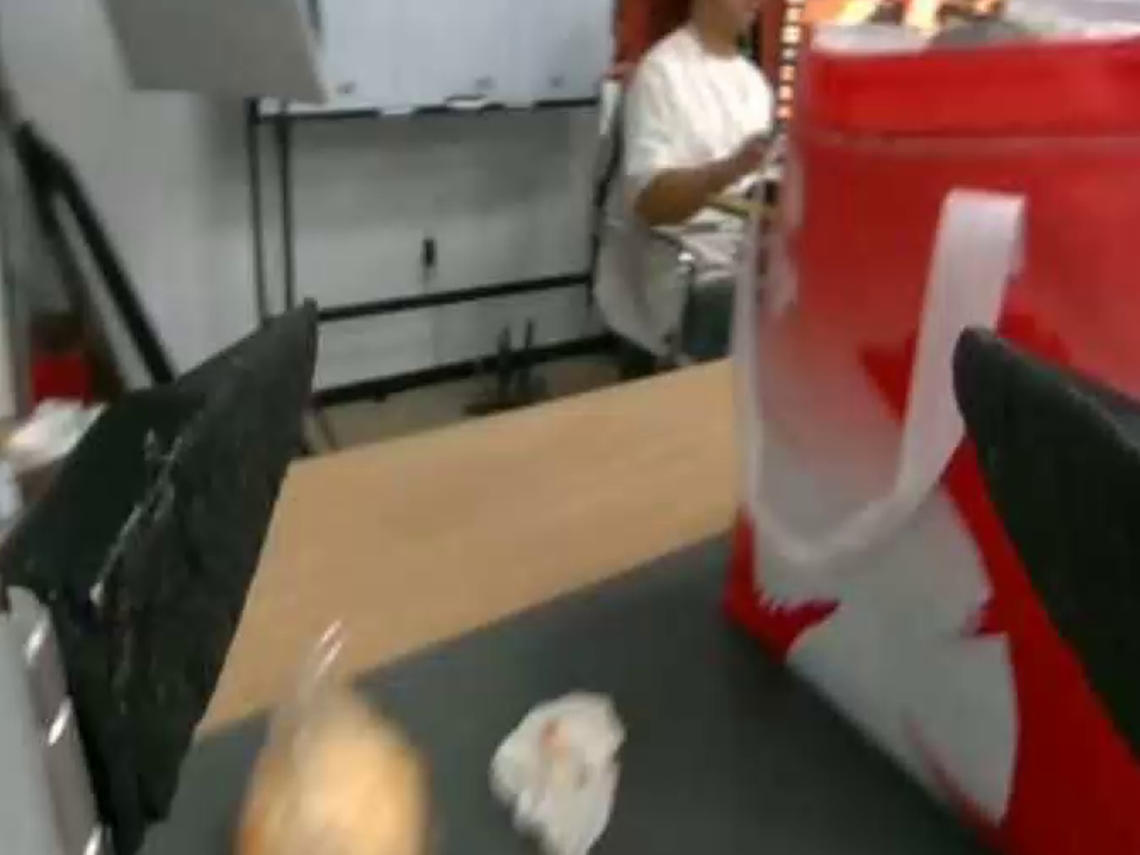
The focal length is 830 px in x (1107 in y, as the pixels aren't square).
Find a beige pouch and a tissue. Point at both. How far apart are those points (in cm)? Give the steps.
Beige pouch: pixel (333, 796), depth: about 33.2 cm
Tissue: pixel (561, 767), depth: about 40.2 cm
Gap in the image plane: about 9.3 cm
Depth gap = 40.2 - 33.2 = 7.0 cm
Total distance = sqrt(gap in the image plane^2 + depth gap^2) = sqrt(9.3^2 + 7.0^2) = 11.6 cm
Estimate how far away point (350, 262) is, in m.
3.014
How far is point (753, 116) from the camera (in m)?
2.285
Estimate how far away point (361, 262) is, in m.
3.040
